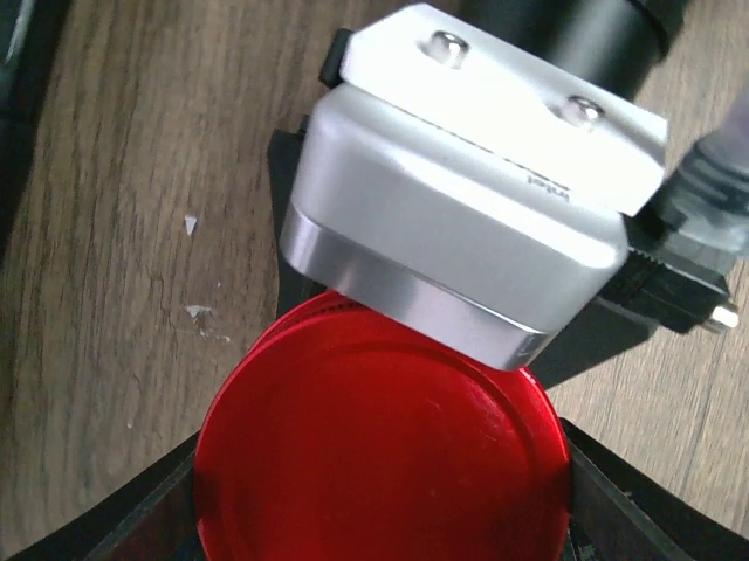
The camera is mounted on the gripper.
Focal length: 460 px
Question: Robot: what's my move to the red lid @ (357, 441) in my own frame, on all axes, in millimetres?
Answer: Left 4 millimeters, up 16 millimeters, back 14 millimeters.

